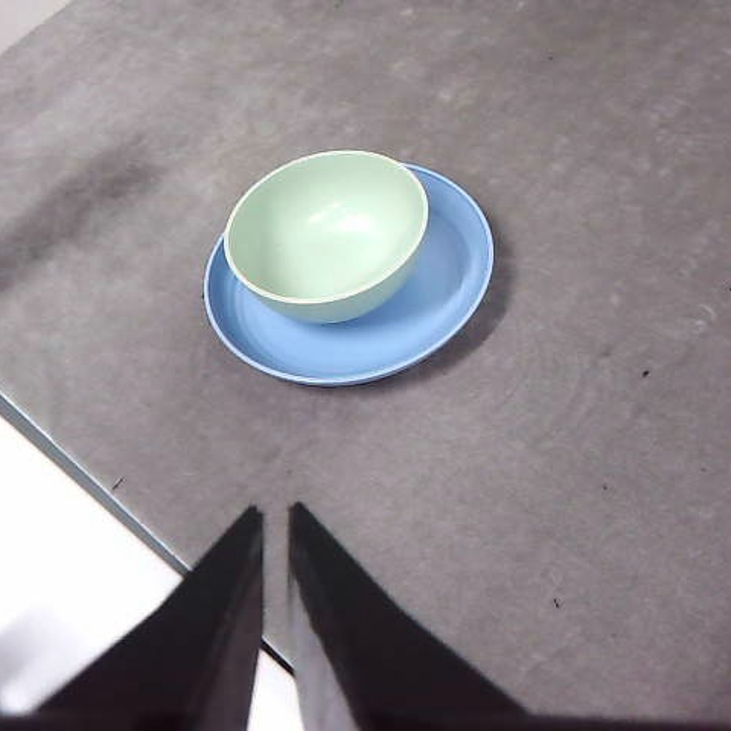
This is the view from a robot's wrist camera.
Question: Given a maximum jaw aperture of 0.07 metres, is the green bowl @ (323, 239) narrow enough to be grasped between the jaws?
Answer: no

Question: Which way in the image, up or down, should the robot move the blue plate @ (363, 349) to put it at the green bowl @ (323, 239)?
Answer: up

